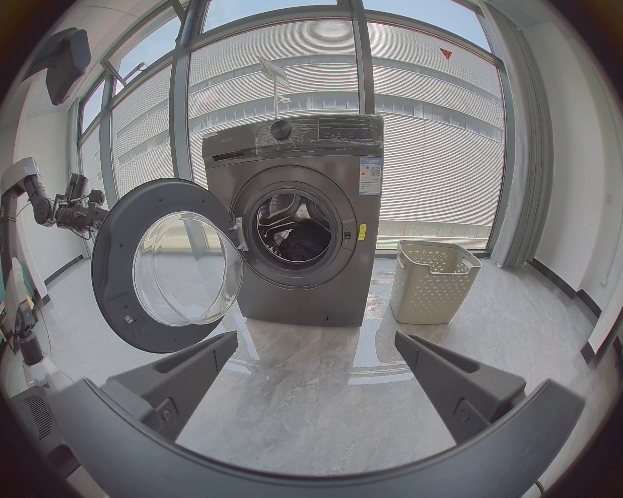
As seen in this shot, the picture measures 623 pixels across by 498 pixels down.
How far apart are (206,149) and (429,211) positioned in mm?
1529

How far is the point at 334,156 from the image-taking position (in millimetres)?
444

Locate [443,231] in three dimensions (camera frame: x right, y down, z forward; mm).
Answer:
(1182, -153, 1274)

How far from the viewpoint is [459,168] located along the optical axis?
3.308ft

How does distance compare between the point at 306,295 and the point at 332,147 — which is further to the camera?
the point at 306,295

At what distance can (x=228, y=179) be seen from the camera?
0.506 metres

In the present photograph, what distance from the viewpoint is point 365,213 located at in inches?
19.97

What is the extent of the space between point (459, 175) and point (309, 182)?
4.553 ft

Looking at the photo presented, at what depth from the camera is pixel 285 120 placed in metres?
0.407

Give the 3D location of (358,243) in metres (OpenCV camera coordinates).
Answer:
(0.154, -0.017, 0.552)

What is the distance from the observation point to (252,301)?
0.730 metres

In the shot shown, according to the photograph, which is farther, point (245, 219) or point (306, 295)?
point (306, 295)

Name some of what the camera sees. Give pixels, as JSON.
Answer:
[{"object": "white wall", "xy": [584, 194]}, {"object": "curtain", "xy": [530, 148]}]

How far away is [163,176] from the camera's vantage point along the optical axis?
1.227m

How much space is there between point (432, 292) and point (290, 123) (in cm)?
82.7

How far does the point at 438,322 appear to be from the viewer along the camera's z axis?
678 mm

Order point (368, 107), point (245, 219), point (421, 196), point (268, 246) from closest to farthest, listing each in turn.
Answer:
point (245, 219) → point (268, 246) → point (368, 107) → point (421, 196)

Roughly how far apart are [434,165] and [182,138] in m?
2.040
